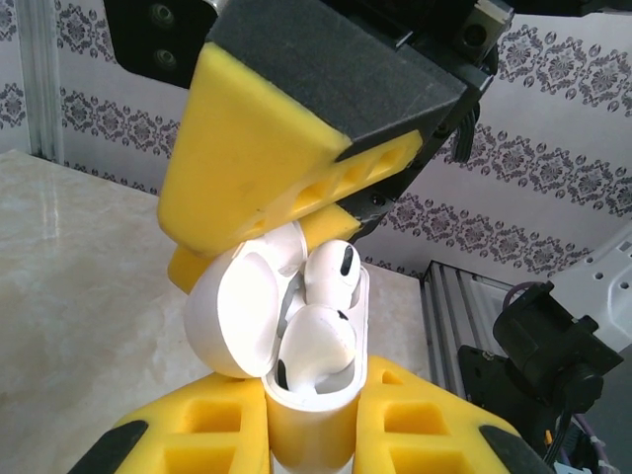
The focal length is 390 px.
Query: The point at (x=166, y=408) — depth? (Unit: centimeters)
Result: Approx. 6.6 centimeters
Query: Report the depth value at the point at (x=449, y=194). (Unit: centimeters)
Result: Approx. 62.3 centimeters
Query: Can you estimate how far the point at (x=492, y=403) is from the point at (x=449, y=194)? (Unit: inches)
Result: Approx. 13.4 inches
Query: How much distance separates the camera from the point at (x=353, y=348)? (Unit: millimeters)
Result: Approx. 77 millimeters
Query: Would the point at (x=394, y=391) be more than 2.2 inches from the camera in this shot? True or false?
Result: True
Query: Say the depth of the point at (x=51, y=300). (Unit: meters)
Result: Approx. 0.394 meters
